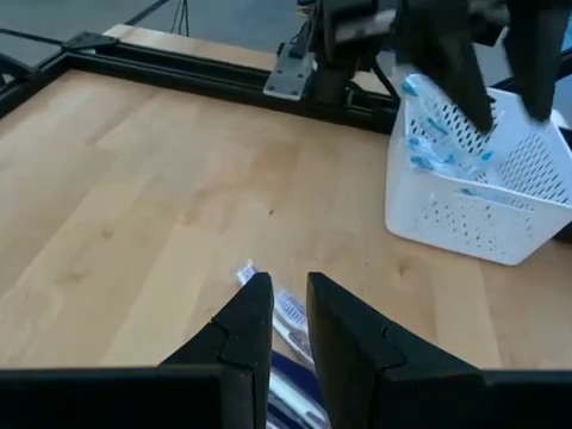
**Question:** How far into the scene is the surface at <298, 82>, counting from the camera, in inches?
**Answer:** The camera is 20.7 inches from the surface at <298, 82>.

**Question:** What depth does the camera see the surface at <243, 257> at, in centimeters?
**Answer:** Depth: 33.2 centimeters.

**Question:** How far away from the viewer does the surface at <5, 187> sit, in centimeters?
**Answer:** Its depth is about 34.4 centimeters.

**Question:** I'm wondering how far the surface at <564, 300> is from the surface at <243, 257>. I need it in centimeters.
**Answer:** Just about 28.1 centimeters.

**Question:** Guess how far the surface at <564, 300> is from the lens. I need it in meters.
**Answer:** That's 0.355 meters.

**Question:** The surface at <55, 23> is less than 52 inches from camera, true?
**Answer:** No.

